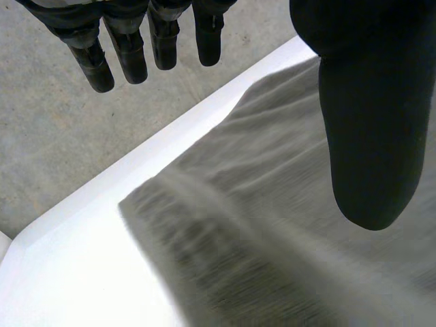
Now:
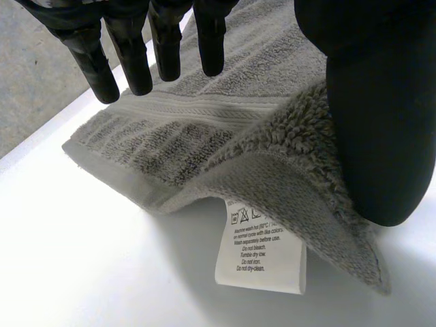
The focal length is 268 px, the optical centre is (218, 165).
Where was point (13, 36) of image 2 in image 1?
[99, 94]
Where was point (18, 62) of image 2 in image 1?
[99, 114]
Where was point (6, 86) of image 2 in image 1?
[87, 133]
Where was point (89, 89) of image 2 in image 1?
[151, 138]
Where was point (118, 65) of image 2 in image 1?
[178, 118]
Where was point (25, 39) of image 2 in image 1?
[108, 96]
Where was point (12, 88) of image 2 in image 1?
[91, 134]
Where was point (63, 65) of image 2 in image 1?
[133, 117]
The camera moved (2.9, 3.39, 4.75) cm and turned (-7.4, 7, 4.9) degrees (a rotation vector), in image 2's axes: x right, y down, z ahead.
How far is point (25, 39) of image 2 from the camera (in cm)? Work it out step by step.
Same point in image 1: (108, 96)
Lens distortion: small
With the camera's turn undone = (108, 96) rotated by (7.4, -7, -4.9) degrees = (54, 64)
Disparity in x = 54 - 25 = 29 px
Pixels from centre = 54 - 218 = -164 px
Depth = (focal length × move right - pixels from centre × move ahead) / disparity = (268 × 2.9 - (-164) × 4.75) / 29 = (777.2 - (-779)) / 29 = 1556.2 / 29 = 53.7 cm
